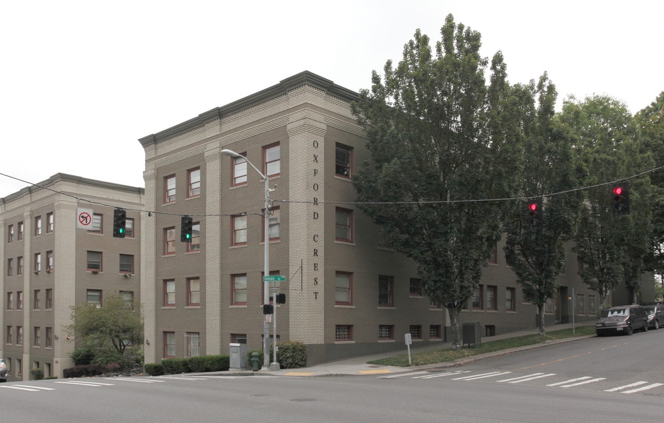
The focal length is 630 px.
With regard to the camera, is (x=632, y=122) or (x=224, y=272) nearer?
(x=224, y=272)

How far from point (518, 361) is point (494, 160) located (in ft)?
28.8

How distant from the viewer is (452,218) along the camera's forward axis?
1118 inches

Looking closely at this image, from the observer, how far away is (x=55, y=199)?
50135 millimetres

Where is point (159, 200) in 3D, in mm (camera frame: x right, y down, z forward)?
(-10473, -686, 38150)

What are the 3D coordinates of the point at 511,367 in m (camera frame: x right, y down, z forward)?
(6.97, 6.04, 24.56)

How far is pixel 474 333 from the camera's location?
30.6 meters

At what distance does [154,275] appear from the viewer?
37940mm

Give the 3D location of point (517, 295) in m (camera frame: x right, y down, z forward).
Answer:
(12.95, 5.81, 44.05)

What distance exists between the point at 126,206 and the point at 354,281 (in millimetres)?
30531

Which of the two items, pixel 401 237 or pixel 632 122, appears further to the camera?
pixel 632 122

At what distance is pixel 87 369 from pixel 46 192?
1573 centimetres

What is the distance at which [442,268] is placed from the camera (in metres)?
27.9

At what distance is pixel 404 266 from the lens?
3375cm

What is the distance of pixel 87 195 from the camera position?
2035 inches

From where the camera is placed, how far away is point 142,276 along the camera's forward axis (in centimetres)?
5465

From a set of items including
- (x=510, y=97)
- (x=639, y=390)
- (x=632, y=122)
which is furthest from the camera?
(x=632, y=122)

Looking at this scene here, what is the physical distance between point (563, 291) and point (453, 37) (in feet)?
100

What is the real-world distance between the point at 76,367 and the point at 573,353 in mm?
34144

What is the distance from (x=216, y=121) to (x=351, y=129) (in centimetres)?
793

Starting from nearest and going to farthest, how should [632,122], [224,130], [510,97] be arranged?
[510,97] → [224,130] → [632,122]

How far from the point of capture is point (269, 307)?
25.9 m
